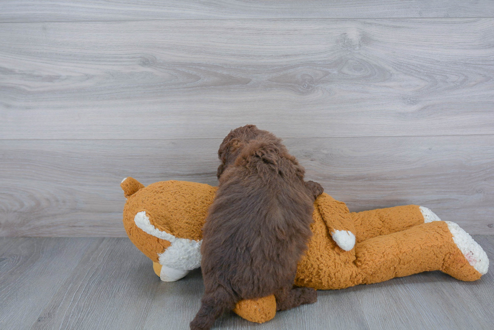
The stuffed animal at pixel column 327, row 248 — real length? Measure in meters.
About 0.820 m.
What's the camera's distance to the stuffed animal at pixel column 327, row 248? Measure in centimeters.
About 106.5 cm.
